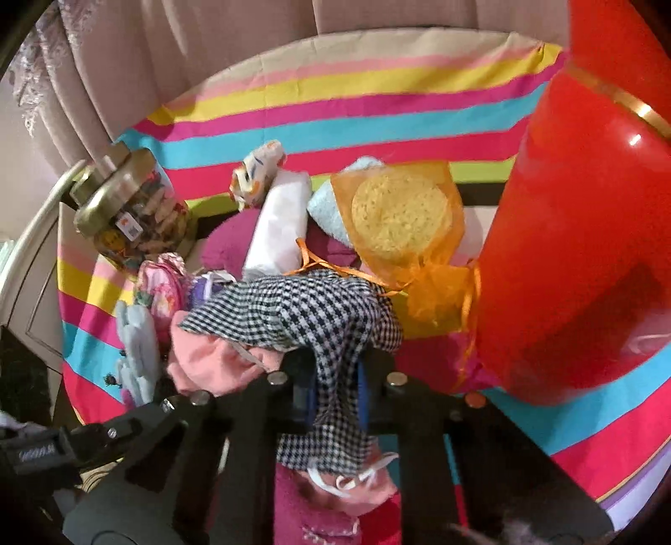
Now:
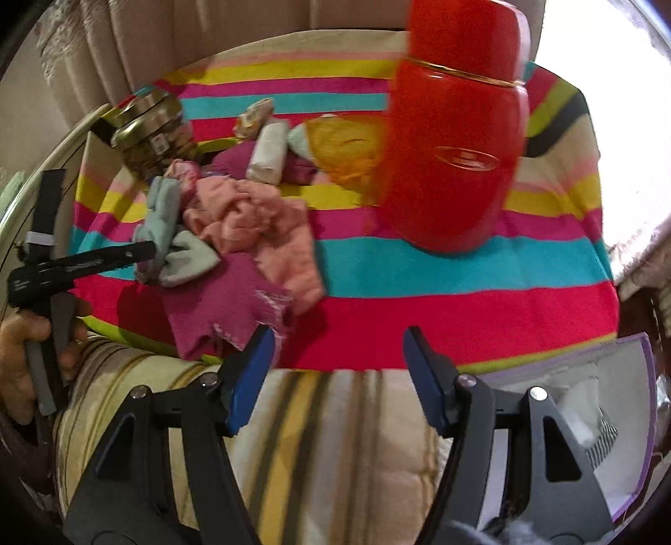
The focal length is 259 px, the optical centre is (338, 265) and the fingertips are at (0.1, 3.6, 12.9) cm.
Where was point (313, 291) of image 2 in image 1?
[381, 494]
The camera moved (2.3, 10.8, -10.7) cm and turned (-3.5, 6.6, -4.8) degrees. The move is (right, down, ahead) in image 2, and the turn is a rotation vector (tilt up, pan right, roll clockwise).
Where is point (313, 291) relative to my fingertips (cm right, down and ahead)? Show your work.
In image 1: (381, 494)
Lens distortion: too large to triangulate
Estimated depth ≈ 22.3 cm
Right of the camera = (x − centre x) × depth / focal length = (313 − 338) × 22.3 / 259 = -2.2 cm
Down from the camera = (y − centre y) × depth / focal length = (291 − 265) × 22.3 / 259 = 2.2 cm
From the fingertips = (right, down, depth) − fingertips = (-2.2, 2.2, 22.3) − (0.1, 3.6, 12.9) = (-2.3, -1.4, 9.4) cm
Between the fingers? no
